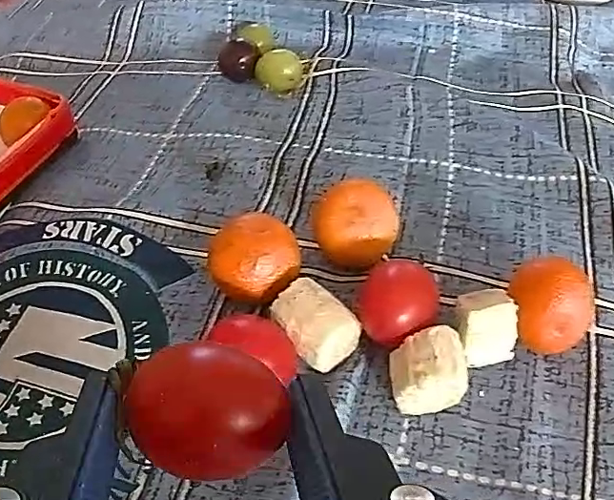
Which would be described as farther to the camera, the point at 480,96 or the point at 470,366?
the point at 480,96

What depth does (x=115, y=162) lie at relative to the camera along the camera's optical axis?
307 mm

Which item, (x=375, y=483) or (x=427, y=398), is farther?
(x=427, y=398)

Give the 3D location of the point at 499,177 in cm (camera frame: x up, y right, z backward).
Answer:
(3.6, 9.8, -28.5)

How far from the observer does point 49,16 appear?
0.415m

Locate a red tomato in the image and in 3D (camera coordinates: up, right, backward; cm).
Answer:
(209,410), at (-3.0, -1.7, -10.4)

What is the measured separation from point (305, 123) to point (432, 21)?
12.5 cm

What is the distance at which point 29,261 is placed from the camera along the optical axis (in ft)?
0.833

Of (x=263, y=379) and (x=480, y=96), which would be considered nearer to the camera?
(x=263, y=379)

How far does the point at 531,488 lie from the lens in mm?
175

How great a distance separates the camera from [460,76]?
348 millimetres

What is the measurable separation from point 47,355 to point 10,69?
277 millimetres

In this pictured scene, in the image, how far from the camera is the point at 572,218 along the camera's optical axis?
26.3cm

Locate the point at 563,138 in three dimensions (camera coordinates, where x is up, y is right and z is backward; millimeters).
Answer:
(60, 145, -301)

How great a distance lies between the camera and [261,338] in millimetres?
195

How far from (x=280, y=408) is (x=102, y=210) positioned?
0.648 ft

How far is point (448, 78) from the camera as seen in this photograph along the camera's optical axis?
1.141 feet

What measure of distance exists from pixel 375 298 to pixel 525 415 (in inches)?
2.78
